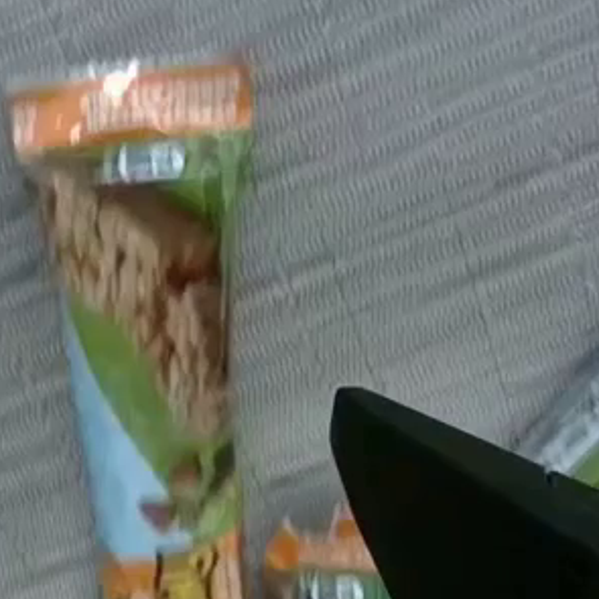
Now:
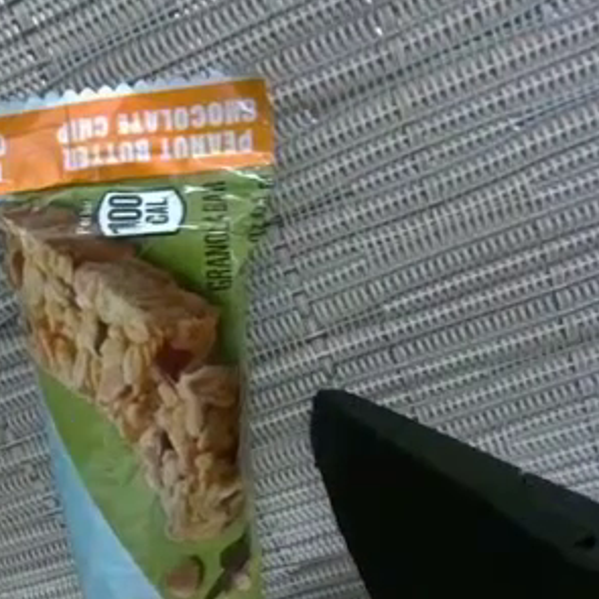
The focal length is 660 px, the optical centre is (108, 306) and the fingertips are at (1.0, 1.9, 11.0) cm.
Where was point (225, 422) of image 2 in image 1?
[219, 335]
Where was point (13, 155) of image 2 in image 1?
[42, 119]
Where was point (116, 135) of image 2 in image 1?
[129, 104]
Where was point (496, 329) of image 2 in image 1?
[418, 267]
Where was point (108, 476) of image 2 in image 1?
[122, 382]
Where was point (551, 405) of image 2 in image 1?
[461, 330]
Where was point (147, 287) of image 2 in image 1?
[157, 221]
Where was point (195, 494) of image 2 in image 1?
[196, 396]
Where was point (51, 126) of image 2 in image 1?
[75, 98]
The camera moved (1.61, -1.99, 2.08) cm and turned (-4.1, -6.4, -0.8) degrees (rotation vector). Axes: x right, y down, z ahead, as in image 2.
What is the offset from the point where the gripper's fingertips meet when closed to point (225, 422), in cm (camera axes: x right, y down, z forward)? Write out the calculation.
Same point in image 1: (219, 335)
Lens distortion: small
With the camera's turn undone = (219, 335) rotated by (4.1, 6.4, 0.8) degrees = (296, 290)
Shift in y = 290 - 422 = -132 px
Pixels from centre = 290 - 306 = -16 px
Depth = (focal length × move down - pixels from centre × move ahead) / shift = (660 × (-1.99) - (-16) × 2.08) / (-132) = (-1313.4 - (-33.28)) / (-132) = -1280.12 / (-132) = 9.7 cm
Right of the camera = (x - centre x) × depth / focal length = (225 - 108) × 9.7 / 660 = 1.7 cm
Down from the camera = (y - centre y) × depth / focal length = (422 - 306) × 9.7 / 660 = 1.7 cm
From the fingertips = (right, down, depth) - fingertips = (1.7, 1.7, 9.7) - (1.0, 1.9, 11.0) = (0.7, -0.2, -1.3) cm
Between the fingers? yes
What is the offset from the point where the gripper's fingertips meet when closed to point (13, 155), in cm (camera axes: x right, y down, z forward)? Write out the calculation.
Same point in image 1: (42, 119)
Lens distortion: small
With the camera's turn undone = (42, 119) rotated by (4.1, 6.4, 0.8) degrees = (118, 67)
Shift in x = 118 - 13 = 105 px
Pixels from centre = 118 - 108 = 10 px
Depth = (focal length × move right - pixels from centre × move ahead) / shift = (660 × 1.61 - 10 × 2.08) / 105 = (1062.6 - 20.8) / 105 = 1041.8 / 105 = 9.9 cm
Right of the camera = (x - centre x) × depth / focal length = (13 - 108) × 9.9 / 660 = -1.4 cm
Down from the camera = (y - centre y) × depth / focal length = (155 - 306) × 9.9 / 660 = -2.3 cm
From the fingertips = (right, down, depth) - fingertips = (-1.4, -2.3, 9.9) - (1.0, 1.9, 11.0) = (-2.4, -4.2, -1.1) cm
Between the fingers? no
